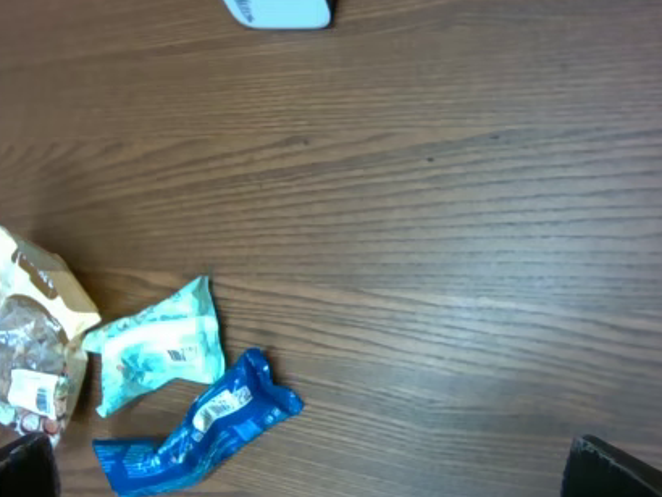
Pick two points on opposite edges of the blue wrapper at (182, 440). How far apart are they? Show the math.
Actual size ≈ 15.3 cm
Endpoints: (110, 482), (275, 386)
Size in pixels = √((275 − 110)² + (482 − 386)²) = 191 px
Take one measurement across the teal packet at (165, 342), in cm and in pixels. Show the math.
Actual size ≈ 9.8 cm
Endpoints: (102, 363), (219, 325)
Size in pixels = √((219 − 102)² + (363 − 325)²) = 123 px
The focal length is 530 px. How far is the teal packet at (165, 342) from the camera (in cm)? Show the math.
Distance from the camera = focal length × actual size / size in pixels = 530 × 9.8 / 123 = 42.2 cm
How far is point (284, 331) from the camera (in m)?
0.409
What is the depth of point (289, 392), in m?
0.394
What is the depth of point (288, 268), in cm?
41.4
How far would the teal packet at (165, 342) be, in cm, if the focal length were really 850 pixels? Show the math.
Distance from the camera = focal length × actual size / size in pixels = 850 × 9.8 / 123 = 67.7 cm
